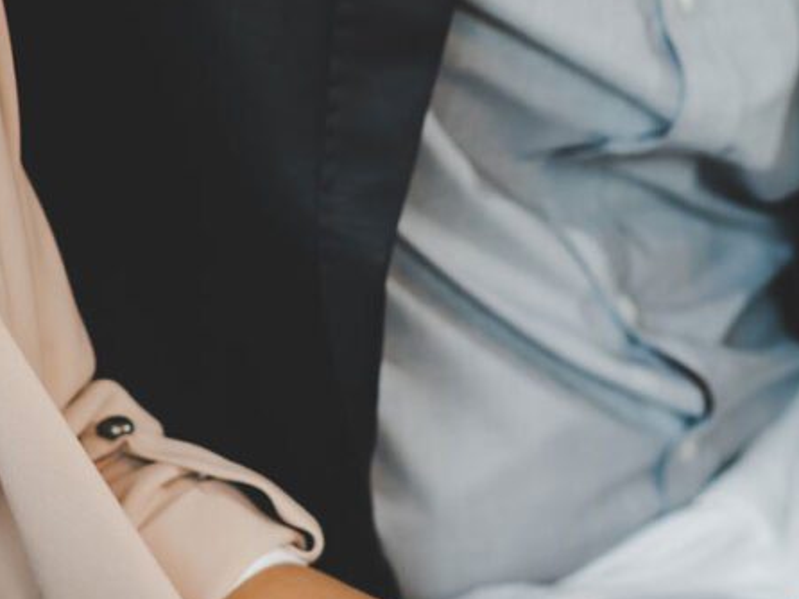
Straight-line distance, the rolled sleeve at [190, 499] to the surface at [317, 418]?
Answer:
76 mm
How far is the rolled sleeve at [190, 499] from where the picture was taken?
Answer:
780 mm
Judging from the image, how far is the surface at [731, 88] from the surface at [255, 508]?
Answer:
230 mm
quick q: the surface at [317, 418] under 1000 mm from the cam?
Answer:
Yes
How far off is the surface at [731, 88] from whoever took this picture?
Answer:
859 mm
